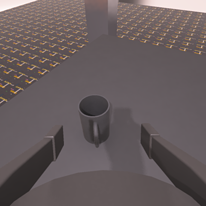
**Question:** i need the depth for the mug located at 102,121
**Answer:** ~36.6 cm

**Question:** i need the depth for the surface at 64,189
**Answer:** ~3.6 cm

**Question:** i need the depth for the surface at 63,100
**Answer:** ~55.3 cm

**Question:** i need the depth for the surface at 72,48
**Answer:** ~256.5 cm

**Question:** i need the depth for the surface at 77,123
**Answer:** ~48.2 cm

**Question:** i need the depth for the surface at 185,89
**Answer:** ~57.5 cm

